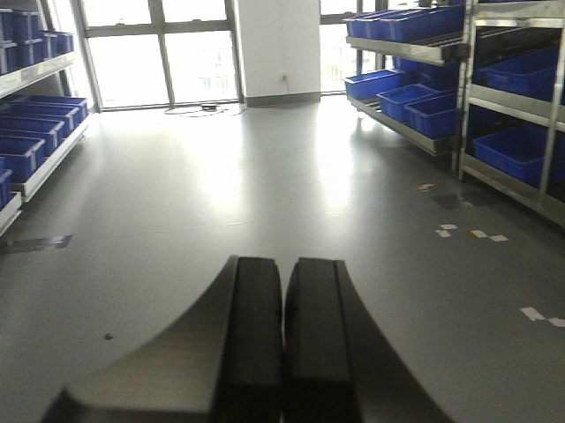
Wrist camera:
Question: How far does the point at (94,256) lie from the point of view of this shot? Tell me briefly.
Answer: The point at (94,256) lies at roughly 208.1 cm from the camera.

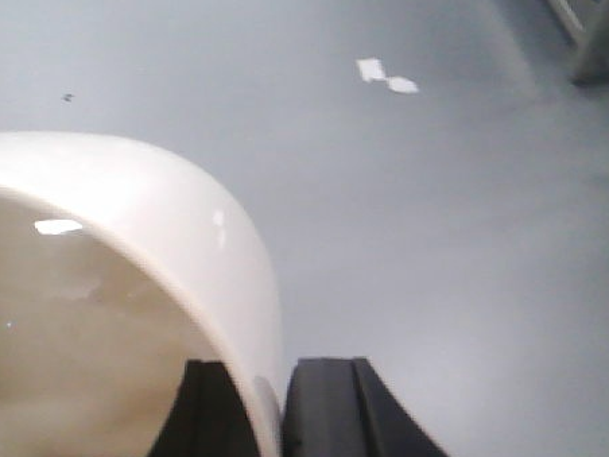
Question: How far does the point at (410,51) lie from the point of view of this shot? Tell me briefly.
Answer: The point at (410,51) lies at roughly 159.2 cm from the camera.

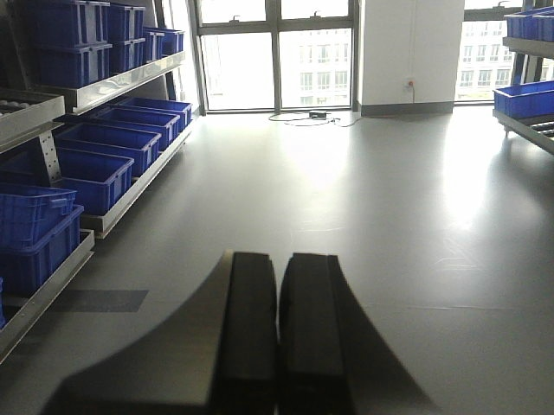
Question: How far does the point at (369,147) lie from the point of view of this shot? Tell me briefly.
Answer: The point at (369,147) lies at roughly 338.0 cm from the camera.

